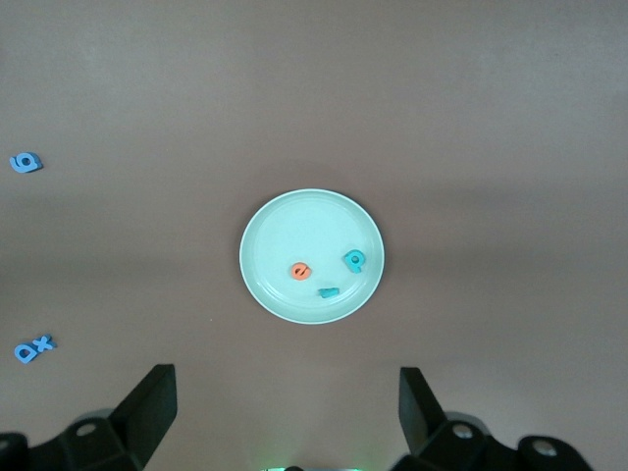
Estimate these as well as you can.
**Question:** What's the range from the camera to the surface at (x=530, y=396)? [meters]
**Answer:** It's 0.621 m away.

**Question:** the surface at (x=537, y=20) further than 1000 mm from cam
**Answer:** nope

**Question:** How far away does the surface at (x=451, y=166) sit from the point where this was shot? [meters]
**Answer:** It's 0.509 m away.

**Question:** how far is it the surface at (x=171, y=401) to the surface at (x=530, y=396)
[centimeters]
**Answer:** Close to 65.9 cm.

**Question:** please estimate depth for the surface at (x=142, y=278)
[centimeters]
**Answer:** I'd estimate 55.7 cm.

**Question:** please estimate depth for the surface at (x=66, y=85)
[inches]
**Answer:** Roughly 18.8 in from the viewpoint.

